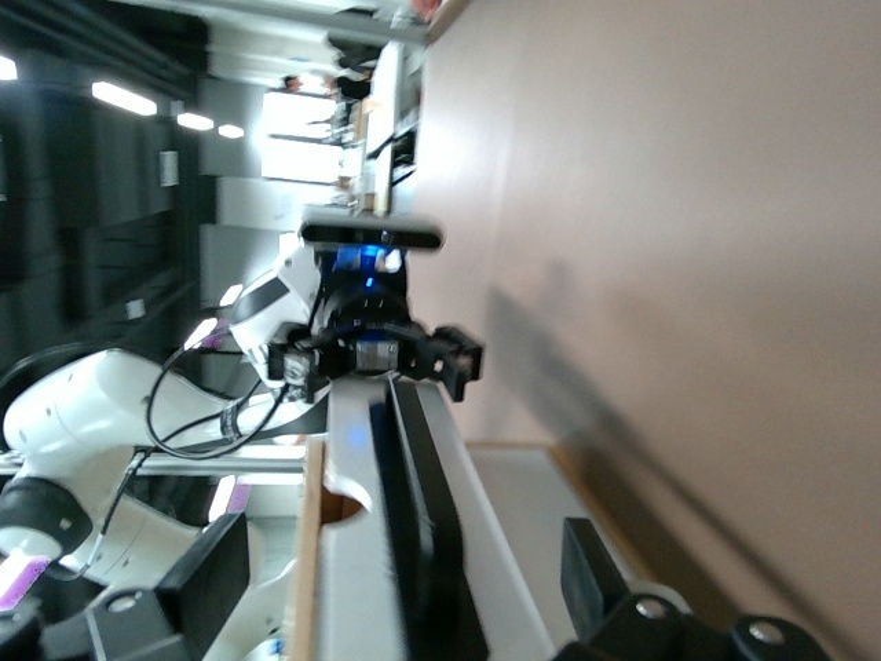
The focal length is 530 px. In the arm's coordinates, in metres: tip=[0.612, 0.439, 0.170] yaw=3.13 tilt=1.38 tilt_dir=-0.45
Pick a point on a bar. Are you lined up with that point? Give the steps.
Bar: pixel (420, 544)
Spot straight below the gripper: (856, 514)
Error right in the picture ≈ -0.023 m
Error up in the picture ≈ -0.006 m
Picture right, in the arm's axes = (cos(yaw), sin(yaw)) = (cos(3.13), sin(3.13)) = (-1.000, 0.012)
Picture up, in the arm's axes = (-sin(yaw), cos(yaw)) = (-0.012, -1.000)
Move = error right × picture right + error up × picture up = -0.023 × (-1.000, 0.012) + (-0.006) × (-0.012, -1.000) = (0.023, 0.006) m
Target = tip + move = (0.612, 0.439) + (0.023, 0.006) = (0.635, 0.445) m
Length of the move = √(0.023² + 0.006²) = 0.024 m
Lined up (within 0.02 m)? 0.024 ≥ 0.02, so no
